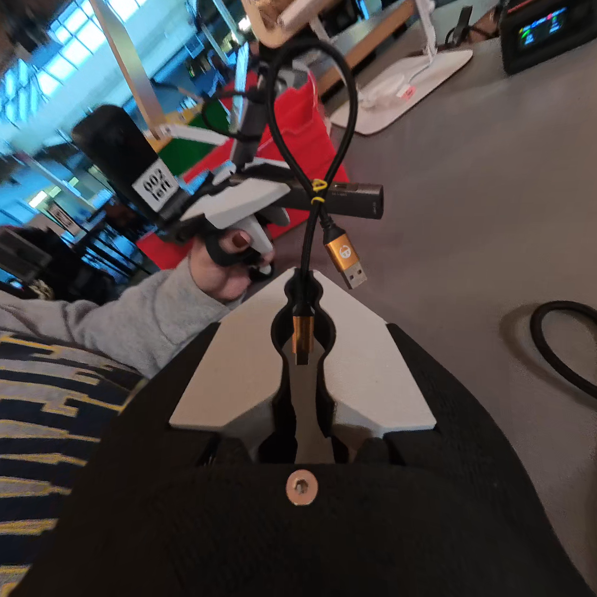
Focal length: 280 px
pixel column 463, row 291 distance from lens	0.175 m
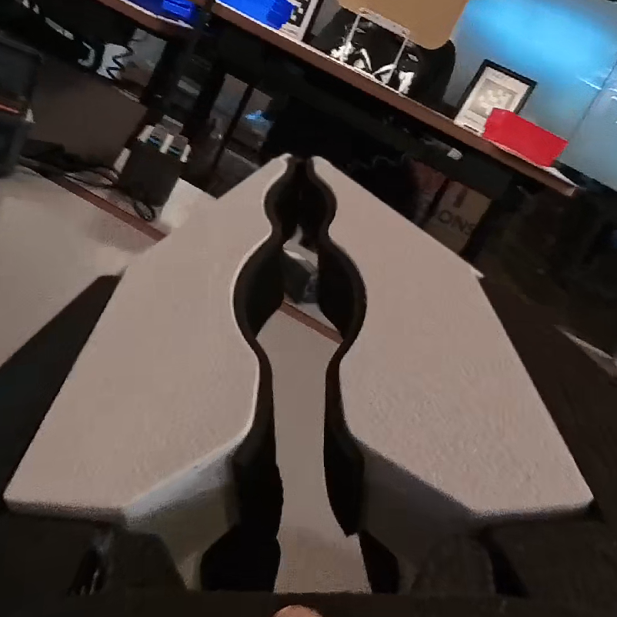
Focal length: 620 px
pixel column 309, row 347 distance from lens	0.463 m
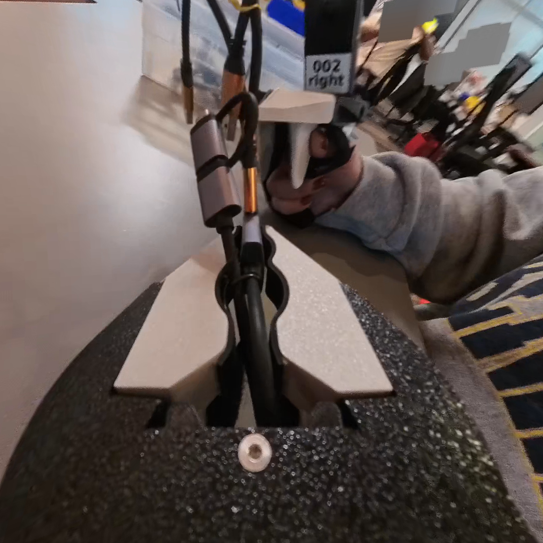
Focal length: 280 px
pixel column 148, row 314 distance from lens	0.081 m
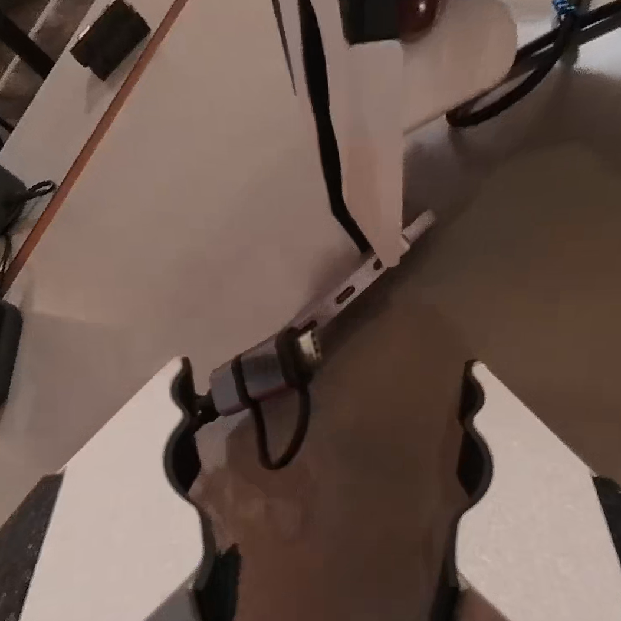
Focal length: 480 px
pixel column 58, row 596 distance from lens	0.062 m
